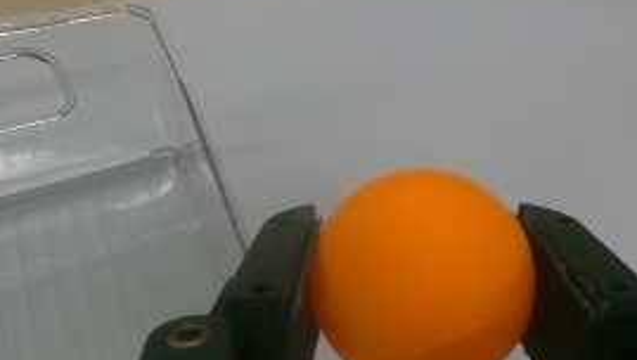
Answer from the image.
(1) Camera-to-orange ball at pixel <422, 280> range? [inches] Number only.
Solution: 2.7
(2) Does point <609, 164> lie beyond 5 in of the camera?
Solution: Yes
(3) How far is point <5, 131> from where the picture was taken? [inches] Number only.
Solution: 9.7
